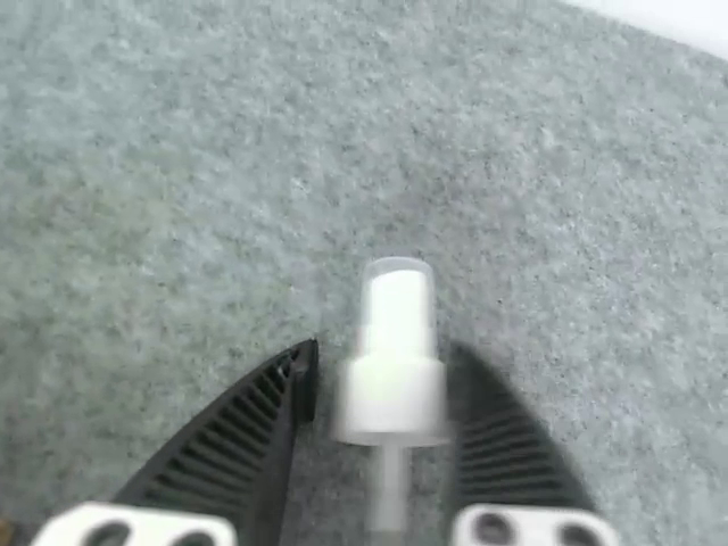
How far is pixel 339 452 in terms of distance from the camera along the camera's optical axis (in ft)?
0.441

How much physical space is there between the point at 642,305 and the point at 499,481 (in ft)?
0.338

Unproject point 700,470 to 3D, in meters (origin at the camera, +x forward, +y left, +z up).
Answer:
(0.151, -0.096, -0.058)

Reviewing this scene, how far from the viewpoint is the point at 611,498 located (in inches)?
5.58

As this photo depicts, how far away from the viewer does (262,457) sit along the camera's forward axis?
94mm

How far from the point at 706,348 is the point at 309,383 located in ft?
0.429

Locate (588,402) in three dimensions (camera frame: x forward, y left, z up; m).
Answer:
(0.150, -0.062, -0.037)

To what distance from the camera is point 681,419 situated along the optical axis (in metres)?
0.155

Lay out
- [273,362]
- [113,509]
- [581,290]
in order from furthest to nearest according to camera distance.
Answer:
[581,290], [273,362], [113,509]

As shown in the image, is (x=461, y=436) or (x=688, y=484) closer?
(x=461, y=436)

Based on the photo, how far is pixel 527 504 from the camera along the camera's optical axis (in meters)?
0.083

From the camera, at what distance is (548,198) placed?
0.171m

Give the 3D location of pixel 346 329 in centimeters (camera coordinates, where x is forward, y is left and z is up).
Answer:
(14.3, 0.8, -1.5)

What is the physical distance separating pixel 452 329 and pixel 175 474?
85 mm

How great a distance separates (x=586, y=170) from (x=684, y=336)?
0.063 meters

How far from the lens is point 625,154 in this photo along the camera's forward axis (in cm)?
18.6

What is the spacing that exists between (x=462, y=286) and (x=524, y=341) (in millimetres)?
24

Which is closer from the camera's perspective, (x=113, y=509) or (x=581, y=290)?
(x=113, y=509)

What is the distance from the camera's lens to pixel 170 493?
0.271ft

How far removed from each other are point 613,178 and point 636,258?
3.0 centimetres

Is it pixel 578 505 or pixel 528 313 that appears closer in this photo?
pixel 578 505

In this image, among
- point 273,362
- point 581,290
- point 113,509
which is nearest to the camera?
point 113,509

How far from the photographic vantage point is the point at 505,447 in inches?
3.81
